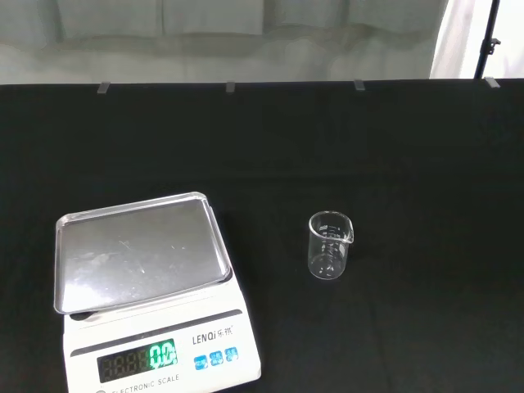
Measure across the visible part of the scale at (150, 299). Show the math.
Physical size ≈ 18.3 cm
Edges: (64, 316), (238, 285)
Size in the image = sqrt((238 - 64)^2 + (316 - 285)^2) = 177 px
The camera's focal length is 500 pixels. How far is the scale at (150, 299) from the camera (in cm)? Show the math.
Depth = focal length * physical size / size in the image = 500 * 18.3 / 177 = 51.7 cm
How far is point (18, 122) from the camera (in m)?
0.915
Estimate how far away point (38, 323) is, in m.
0.589
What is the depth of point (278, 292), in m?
0.628
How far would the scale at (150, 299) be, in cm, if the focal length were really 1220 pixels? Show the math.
Depth = focal length * physical size / size in the image = 1220 * 18.3 / 177 = 126.1 cm
